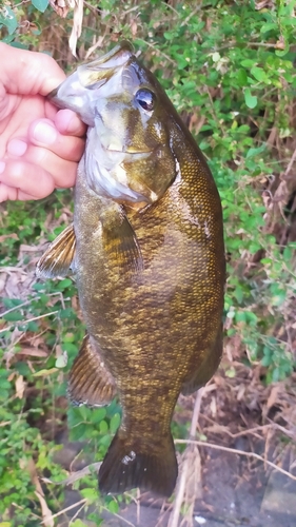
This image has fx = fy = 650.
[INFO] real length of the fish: 33.5 centimetres
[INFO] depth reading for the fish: 47.8 centimetres
